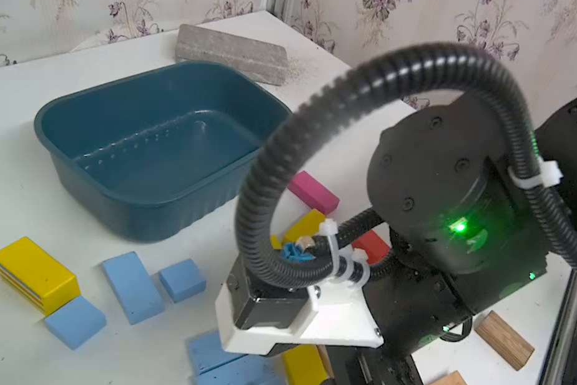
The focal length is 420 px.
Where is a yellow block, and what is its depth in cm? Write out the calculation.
Position in the image: (32, 272)
Opposite edges: (5, 248), (68, 302)
Span in the image = √((68 - 5)² + (302 - 248)²) = 83 px
Actual span ≈ 6.3 cm
Depth = focal length × actual span / span in the image = 420 × 6.3 / 83 = 31.9 cm
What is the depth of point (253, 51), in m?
0.647
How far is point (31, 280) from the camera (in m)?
0.326
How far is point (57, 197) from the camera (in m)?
0.415
